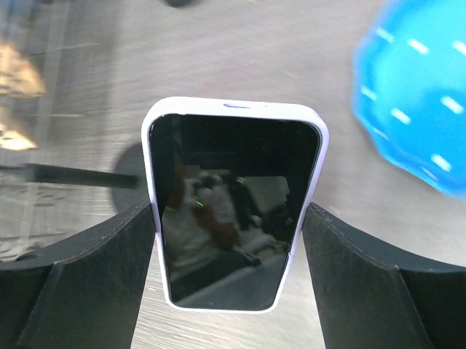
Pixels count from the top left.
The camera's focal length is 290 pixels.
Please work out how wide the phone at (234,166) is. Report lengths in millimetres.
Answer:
73 millimeters.
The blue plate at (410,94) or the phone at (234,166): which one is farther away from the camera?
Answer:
The blue plate.
